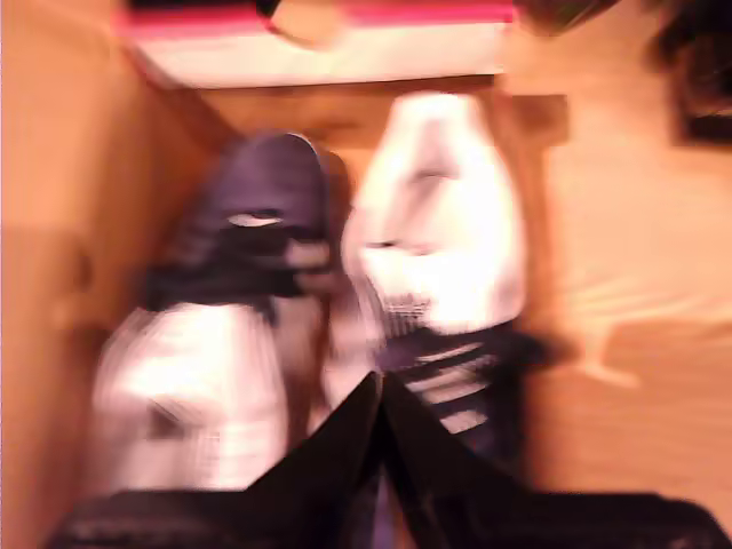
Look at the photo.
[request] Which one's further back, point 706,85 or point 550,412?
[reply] point 706,85
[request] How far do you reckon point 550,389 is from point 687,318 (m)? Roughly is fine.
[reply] 0.09 metres
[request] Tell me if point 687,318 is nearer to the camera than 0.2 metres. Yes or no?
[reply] no
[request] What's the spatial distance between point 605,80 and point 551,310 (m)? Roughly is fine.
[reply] 0.18 metres
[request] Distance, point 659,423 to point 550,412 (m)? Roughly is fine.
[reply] 0.06 metres
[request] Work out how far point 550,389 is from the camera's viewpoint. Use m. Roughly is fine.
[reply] 0.30 metres
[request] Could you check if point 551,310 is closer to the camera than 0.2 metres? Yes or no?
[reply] no
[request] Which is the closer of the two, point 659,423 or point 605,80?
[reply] point 659,423
